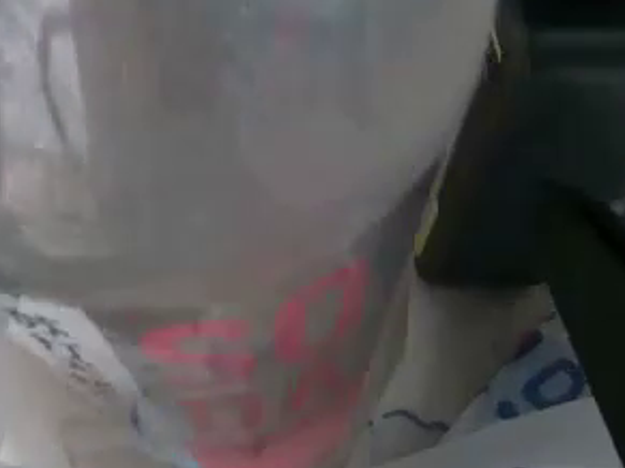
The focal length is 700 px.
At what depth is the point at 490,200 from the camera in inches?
6.30

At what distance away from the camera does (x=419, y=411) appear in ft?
0.614

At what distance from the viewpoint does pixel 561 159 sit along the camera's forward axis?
0.144m

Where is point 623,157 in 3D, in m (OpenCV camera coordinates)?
(0.057, -0.014, 0.142)

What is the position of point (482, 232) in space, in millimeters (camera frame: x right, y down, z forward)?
(39, 0, 173)

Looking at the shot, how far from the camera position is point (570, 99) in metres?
0.129

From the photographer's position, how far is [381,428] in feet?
0.605

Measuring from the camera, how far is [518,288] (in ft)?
0.663

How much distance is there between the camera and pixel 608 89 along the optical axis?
12.6 centimetres

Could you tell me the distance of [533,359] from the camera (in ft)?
0.614

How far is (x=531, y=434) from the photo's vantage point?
0.474ft
